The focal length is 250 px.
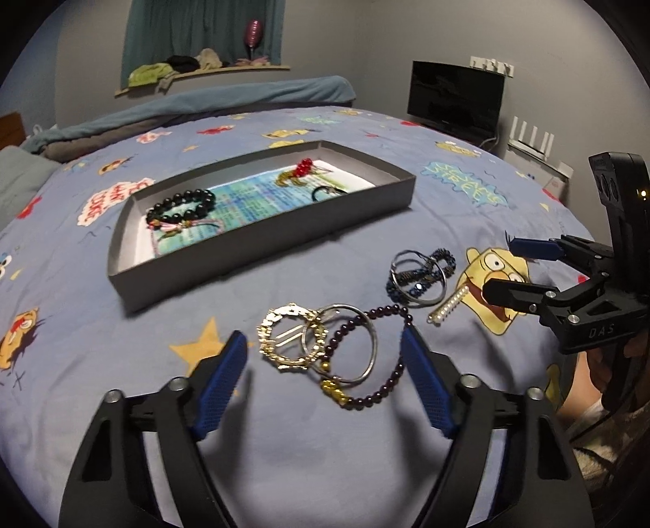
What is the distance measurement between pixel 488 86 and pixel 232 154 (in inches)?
58.16

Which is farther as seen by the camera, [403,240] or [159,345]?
[403,240]

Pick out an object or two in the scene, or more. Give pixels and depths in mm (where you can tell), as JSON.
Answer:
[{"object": "pearl clip", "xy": [446, 306], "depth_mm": 167}, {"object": "black monitor", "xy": [455, 97], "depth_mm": 1145}, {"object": "silver bangle", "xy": [345, 345]}, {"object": "gold bracelet", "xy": [290, 336]}, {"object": "black bead bracelet", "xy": [181, 206]}, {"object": "grey tray", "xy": [252, 240], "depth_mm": 173}]

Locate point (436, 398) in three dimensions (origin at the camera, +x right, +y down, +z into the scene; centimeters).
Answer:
(3.7, 4.4, 7.0)

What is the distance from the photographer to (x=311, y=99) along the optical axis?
1.06 m

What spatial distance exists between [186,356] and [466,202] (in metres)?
0.37

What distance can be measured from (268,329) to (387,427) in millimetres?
91

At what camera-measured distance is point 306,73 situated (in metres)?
1.91

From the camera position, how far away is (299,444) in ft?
0.34

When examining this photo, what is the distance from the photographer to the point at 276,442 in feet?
0.34

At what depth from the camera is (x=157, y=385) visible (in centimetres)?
11.0

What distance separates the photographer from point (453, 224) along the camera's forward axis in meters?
0.24

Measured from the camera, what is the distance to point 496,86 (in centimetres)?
87.0

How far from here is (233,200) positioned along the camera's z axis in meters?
0.27

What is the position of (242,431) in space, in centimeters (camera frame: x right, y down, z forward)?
(-4.3, 8.4, 10.4)

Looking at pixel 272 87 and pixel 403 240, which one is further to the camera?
pixel 272 87

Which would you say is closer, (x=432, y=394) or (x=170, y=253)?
(x=432, y=394)

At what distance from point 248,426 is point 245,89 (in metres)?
1.31
